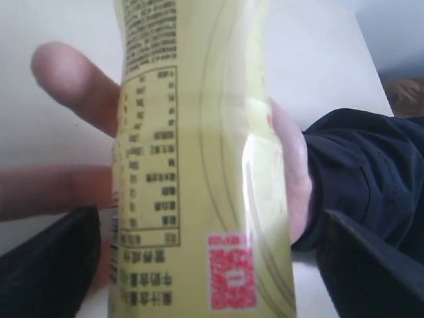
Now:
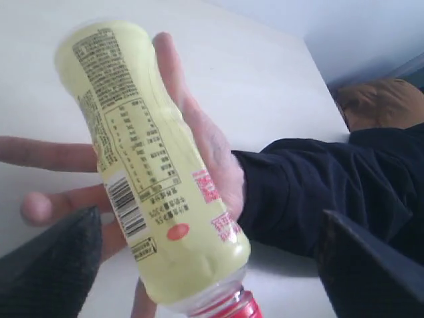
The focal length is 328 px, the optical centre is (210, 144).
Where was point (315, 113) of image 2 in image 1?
[364, 92]
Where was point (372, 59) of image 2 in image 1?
[420, 52]
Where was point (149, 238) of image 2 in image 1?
moved
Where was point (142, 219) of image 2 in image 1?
moved
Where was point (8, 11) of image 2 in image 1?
out of view
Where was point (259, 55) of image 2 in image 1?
[312, 15]
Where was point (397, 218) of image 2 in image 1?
out of view
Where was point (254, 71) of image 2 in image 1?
[306, 29]
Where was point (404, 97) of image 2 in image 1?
out of view
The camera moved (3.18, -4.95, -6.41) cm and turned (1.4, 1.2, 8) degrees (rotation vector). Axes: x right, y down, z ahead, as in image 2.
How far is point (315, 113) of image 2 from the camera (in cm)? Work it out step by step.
In image 1: (364, 92)
Lens distortion: small
Without the rotation = (364, 92) rotated by (-1.4, -1.2, -8) degrees = (347, 80)
Parallax in y = 80 - 113 = -33 px
Pixels from centre = 80 - 144 = -64 px
Depth = (focal length * move down - pixels from centre * move ahead) / parallax = (328 * (-4.95) - (-64) * (-6.41)) / (-33) = (-1623.6 - 410.24) / (-33) = -2033.84 / (-33) = 61.6 cm
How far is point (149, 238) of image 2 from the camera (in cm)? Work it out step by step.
In image 1: it moved, so can't triangulate
Depth by eye: about 12.5 cm
